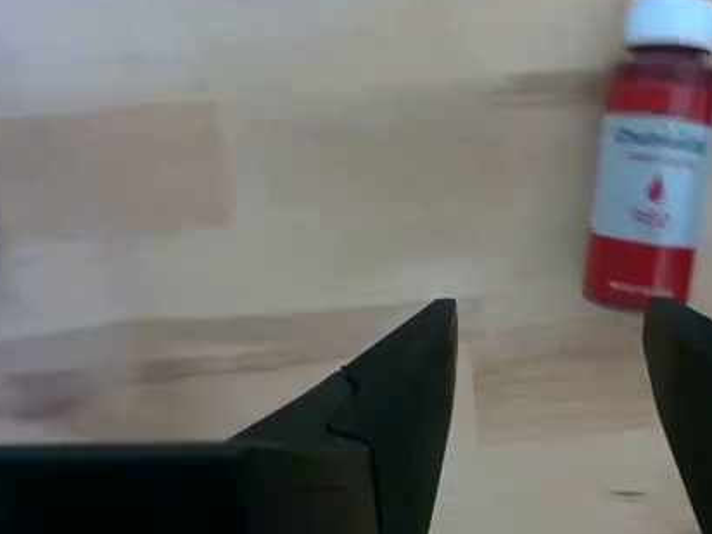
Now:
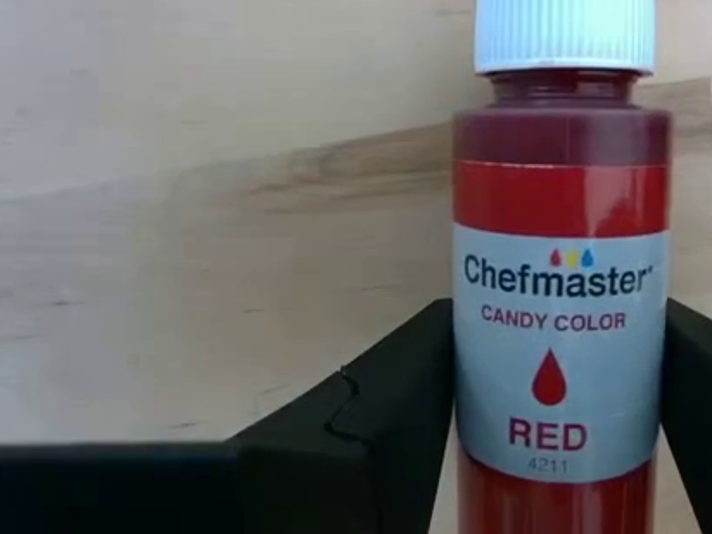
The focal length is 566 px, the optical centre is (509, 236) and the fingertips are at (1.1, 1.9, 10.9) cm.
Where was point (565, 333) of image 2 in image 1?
[667, 167]
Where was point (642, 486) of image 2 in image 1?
[689, 260]
